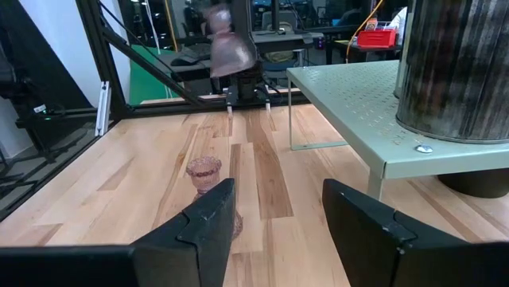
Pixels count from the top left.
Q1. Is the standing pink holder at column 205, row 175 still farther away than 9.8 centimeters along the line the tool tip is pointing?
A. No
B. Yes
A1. B

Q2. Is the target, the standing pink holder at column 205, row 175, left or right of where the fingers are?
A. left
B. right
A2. A

